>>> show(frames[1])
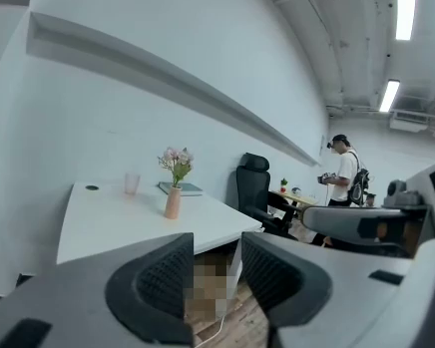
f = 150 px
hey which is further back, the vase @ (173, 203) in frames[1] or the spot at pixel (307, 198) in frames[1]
Of the vase @ (173, 203) in frames[1] and the spot at pixel (307, 198) in frames[1], the one farther from the camera is the spot at pixel (307, 198) in frames[1].
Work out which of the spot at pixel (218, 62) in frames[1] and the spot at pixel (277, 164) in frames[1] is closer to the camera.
From the camera's viewpoint, the closer of the spot at pixel (218, 62) in frames[1] and the spot at pixel (277, 164) in frames[1] is the spot at pixel (218, 62) in frames[1].
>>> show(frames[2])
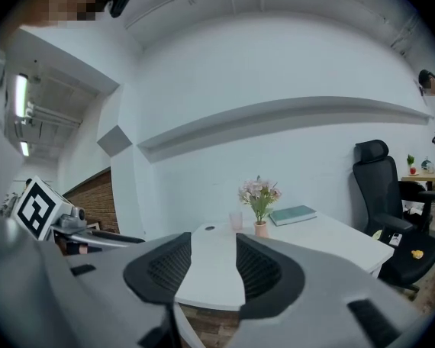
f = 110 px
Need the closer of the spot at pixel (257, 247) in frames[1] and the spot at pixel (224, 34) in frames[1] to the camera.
Of the spot at pixel (257, 247) in frames[1] and the spot at pixel (224, 34) in frames[1], the lower depth value goes to the spot at pixel (257, 247) in frames[1].
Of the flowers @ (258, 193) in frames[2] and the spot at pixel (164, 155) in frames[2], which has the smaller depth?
Between the flowers @ (258, 193) in frames[2] and the spot at pixel (164, 155) in frames[2], the one closer to the camera is the flowers @ (258, 193) in frames[2].
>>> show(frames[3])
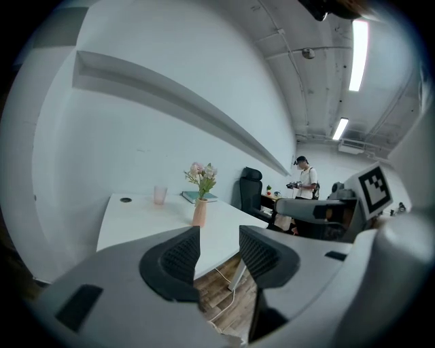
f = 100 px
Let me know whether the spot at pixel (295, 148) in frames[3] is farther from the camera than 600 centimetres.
no
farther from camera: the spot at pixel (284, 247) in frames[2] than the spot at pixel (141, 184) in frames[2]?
no
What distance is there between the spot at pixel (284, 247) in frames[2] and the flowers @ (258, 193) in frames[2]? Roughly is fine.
The direct distance between the spot at pixel (284, 247) in frames[2] and the flowers @ (258, 193) in frames[2] works out to 31 centimetres.
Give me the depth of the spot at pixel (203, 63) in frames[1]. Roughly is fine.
Looking through the camera, the spot at pixel (203, 63) in frames[1] is about 80 centimetres away.
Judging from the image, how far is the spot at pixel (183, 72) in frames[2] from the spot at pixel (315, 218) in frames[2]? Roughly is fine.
Straight-line distance, the spot at pixel (183, 72) in frames[2] to the spot at pixel (315, 218) in frames[2]: 143 centimetres.
